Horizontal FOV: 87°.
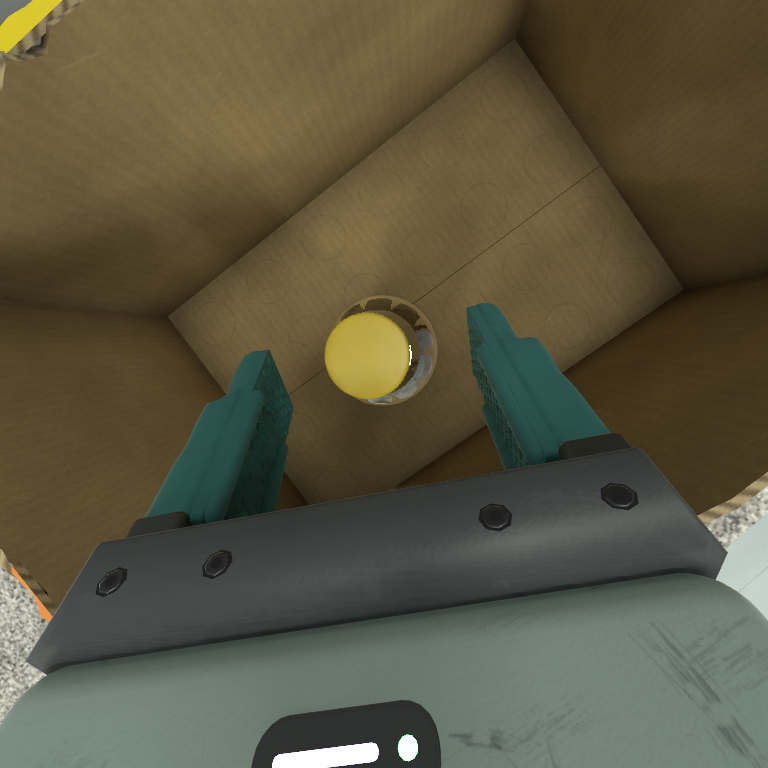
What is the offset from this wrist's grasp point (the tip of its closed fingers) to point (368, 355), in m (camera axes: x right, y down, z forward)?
(-0.002, -0.001, -0.008)

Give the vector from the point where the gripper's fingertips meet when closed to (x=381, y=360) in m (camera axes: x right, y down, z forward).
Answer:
(0.003, 0.001, -0.008)

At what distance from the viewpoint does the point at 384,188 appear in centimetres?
35.8

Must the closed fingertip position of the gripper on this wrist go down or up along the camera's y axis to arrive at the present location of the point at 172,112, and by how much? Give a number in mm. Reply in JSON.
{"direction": "up", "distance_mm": 122}

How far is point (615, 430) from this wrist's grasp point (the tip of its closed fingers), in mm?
151

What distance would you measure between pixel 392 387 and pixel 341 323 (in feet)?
0.10

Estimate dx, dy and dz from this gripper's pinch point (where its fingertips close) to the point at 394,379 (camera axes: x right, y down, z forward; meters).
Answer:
(0.008, 0.007, -0.007)

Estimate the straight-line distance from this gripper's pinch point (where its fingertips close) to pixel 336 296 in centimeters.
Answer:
23.2

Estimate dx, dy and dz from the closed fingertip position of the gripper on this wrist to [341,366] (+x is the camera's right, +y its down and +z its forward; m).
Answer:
(-0.012, 0.003, -0.007)

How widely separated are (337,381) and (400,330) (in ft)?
0.10

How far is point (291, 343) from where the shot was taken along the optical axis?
0.38 m

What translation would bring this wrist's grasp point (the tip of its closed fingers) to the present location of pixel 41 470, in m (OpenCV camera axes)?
(-0.155, 0.049, 0.035)

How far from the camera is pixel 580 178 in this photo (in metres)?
0.35

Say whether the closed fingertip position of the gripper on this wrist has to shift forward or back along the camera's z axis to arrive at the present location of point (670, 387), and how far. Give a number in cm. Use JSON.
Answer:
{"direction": "forward", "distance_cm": 7.0}

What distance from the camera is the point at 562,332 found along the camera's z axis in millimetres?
361

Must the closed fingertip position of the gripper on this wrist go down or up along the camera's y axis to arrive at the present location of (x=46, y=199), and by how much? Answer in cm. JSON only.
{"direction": "up", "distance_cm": 7.7}

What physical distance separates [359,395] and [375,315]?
0.03m

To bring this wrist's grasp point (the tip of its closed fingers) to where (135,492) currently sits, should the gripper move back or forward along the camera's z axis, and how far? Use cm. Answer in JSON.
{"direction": "forward", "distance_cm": 7.3}

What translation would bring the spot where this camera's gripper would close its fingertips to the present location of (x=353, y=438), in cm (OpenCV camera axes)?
(-2.5, 6.0, 23.0)

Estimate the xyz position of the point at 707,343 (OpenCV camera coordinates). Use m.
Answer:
(0.190, -0.024, 0.238)
